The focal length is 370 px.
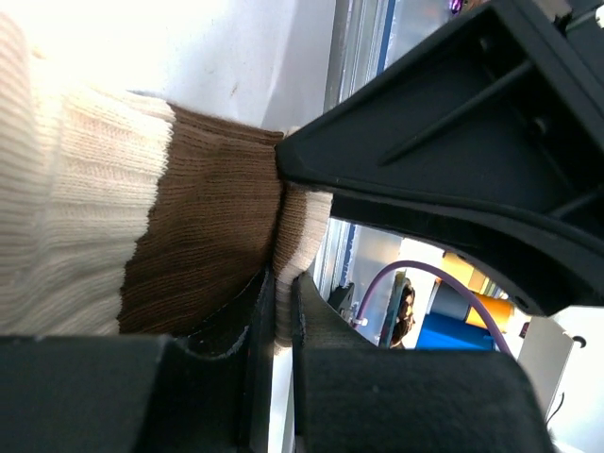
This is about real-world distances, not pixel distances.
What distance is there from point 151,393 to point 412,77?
0.115 m

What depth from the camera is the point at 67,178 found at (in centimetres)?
6.1

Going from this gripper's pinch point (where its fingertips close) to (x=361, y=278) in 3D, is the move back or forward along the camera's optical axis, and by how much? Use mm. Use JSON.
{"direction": "forward", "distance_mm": 233}

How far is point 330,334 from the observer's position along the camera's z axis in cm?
8.0

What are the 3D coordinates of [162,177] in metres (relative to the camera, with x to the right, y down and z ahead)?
(-0.031, -0.011, 0.082)

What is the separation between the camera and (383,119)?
11.6cm

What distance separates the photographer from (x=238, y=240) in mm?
118

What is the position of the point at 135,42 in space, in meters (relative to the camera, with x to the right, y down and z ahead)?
(-0.033, -0.038, 0.074)

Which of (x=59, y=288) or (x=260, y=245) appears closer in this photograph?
(x=59, y=288)

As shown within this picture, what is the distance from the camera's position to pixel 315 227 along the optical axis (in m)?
0.131

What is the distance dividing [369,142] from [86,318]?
0.294 ft

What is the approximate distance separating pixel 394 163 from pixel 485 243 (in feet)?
0.215

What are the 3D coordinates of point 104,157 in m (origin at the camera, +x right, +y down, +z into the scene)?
(-0.036, -0.013, 0.066)

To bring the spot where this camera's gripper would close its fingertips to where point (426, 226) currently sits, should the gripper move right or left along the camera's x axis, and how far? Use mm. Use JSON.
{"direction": "right", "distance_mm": 58}

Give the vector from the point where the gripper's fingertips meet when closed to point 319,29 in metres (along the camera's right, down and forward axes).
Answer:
(0.014, -0.099, 0.001)

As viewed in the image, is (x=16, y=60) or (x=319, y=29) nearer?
(x=16, y=60)

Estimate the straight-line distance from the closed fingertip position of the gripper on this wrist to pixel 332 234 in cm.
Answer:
10.5

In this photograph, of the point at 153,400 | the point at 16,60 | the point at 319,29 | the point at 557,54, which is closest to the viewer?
the point at 153,400

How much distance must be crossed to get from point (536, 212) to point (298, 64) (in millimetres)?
98

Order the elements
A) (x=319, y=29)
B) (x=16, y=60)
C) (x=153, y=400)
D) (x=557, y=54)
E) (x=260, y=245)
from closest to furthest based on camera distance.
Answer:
(x=153, y=400) → (x=16, y=60) → (x=557, y=54) → (x=260, y=245) → (x=319, y=29)

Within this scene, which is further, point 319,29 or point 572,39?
point 319,29

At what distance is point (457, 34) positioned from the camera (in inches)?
4.18

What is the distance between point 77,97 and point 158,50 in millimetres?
26

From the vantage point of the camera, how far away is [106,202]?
0.227ft

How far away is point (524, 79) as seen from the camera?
101 mm

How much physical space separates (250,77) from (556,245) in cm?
10.0

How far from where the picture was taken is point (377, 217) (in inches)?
6.19
